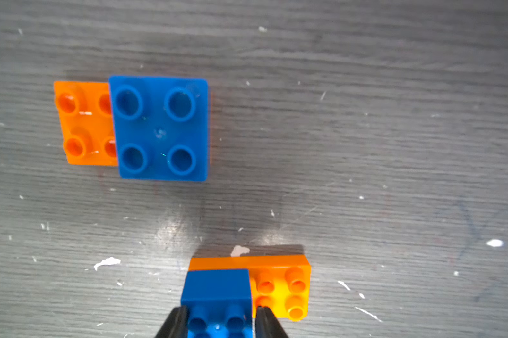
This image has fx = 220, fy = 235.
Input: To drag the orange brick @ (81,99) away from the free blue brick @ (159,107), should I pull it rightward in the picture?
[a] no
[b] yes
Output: a
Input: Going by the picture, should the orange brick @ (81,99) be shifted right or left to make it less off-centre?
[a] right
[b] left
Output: a
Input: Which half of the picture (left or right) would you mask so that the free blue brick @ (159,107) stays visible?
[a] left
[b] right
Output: b
